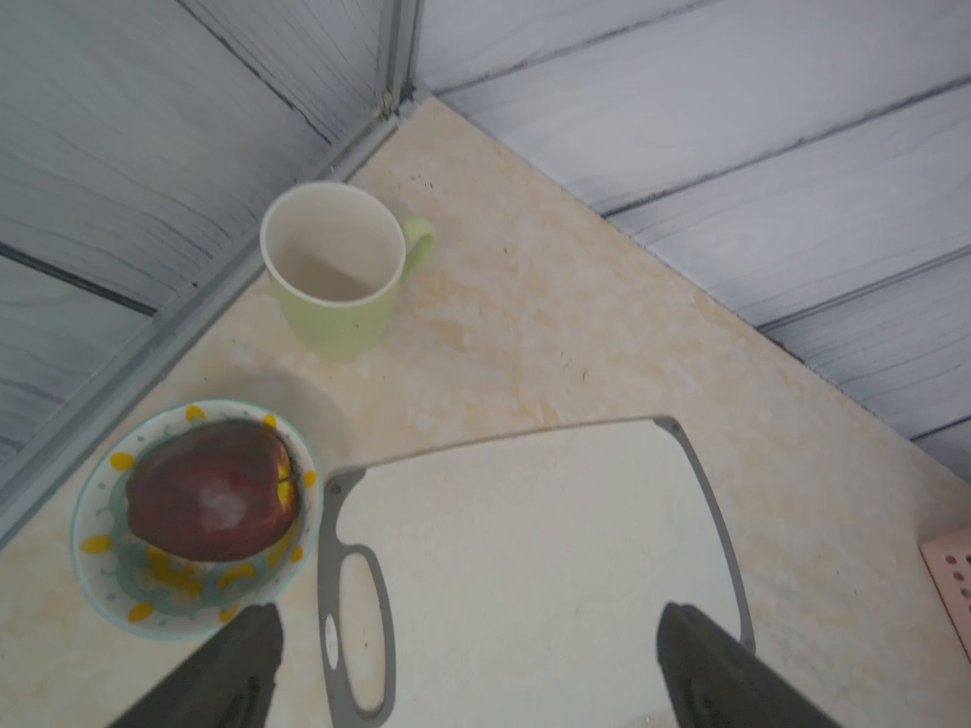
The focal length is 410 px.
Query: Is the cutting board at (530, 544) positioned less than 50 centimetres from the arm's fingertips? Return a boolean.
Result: True
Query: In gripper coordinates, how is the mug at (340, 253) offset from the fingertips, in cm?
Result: 7.8 centimetres to the left, 2.9 centimetres up, 23.2 centimetres forward
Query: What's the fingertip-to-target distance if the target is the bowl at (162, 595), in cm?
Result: About 19.8 centimetres
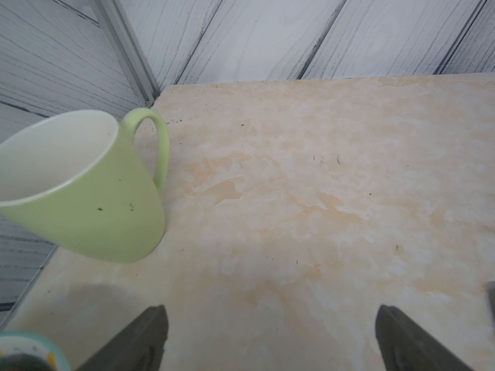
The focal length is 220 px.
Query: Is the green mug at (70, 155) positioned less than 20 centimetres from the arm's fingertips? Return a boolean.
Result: True
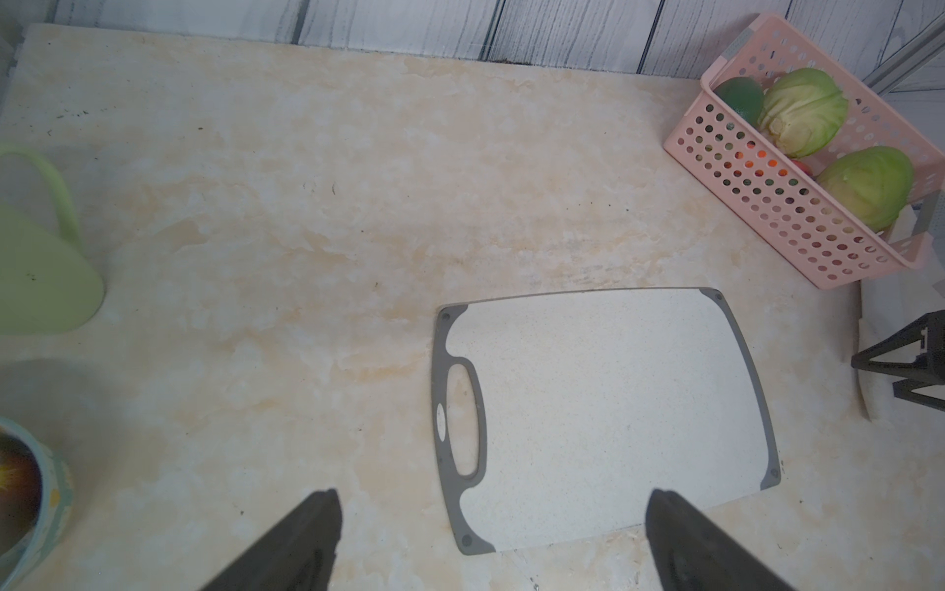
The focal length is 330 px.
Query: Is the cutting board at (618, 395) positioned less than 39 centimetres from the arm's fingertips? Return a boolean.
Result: True
